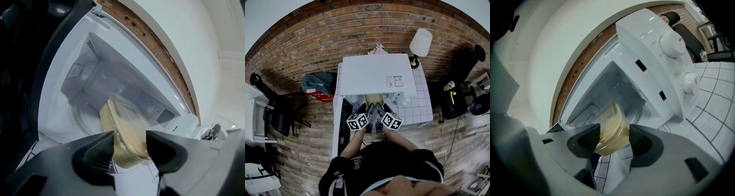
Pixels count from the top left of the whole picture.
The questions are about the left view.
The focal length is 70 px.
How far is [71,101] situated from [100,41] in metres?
0.205

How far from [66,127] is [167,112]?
292 mm

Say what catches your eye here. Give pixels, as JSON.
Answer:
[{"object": "glass turntable", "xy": [86, 118]}, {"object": "container", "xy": [125, 135]}]

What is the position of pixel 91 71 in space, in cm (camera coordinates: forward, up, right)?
(30.0, 12.0, -14.3)

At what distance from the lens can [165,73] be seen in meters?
0.107

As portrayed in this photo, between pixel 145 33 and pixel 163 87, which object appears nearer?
pixel 163 87

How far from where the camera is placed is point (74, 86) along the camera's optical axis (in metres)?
0.250

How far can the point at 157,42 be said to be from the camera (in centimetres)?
49.7

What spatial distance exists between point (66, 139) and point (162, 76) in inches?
8.71

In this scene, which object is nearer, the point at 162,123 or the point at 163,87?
the point at 163,87

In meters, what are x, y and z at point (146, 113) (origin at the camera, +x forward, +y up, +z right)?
(0.299, -0.070, 0.103)

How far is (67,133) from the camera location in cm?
12.2

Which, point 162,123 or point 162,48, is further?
point 162,48

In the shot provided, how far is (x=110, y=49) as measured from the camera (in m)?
0.089

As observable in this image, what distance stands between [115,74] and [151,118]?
260mm

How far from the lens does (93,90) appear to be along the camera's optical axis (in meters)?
0.344

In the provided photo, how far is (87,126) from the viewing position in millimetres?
166

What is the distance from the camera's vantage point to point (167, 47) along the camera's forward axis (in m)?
0.473
